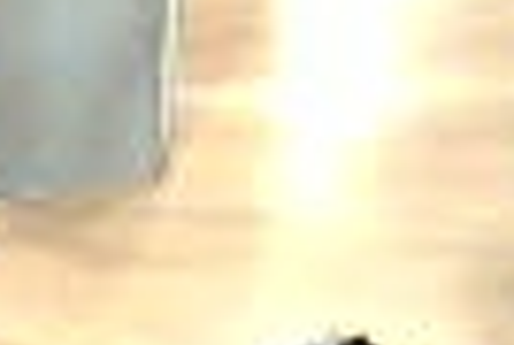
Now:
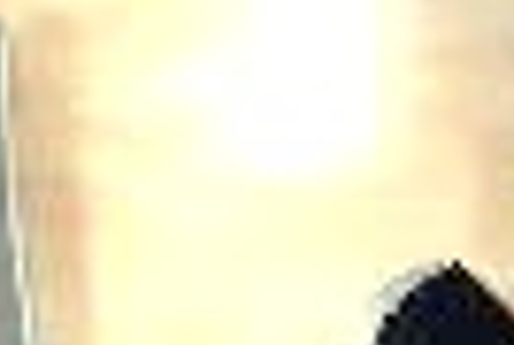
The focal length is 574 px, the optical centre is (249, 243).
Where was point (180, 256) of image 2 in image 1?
out of view
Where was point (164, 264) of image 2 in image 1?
out of view
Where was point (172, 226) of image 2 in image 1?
out of view
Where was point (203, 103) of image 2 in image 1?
out of view
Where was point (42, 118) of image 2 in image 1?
out of view
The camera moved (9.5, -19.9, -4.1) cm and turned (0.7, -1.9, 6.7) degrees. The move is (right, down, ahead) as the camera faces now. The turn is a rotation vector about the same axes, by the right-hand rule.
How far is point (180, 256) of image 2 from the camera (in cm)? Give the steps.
Match in image 1: out of view, so can't triangulate
Estimated depth ≈ 28.4 cm
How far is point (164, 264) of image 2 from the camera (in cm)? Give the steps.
Match in image 1: out of view, so can't triangulate
Estimated depth ≈ 29.1 cm
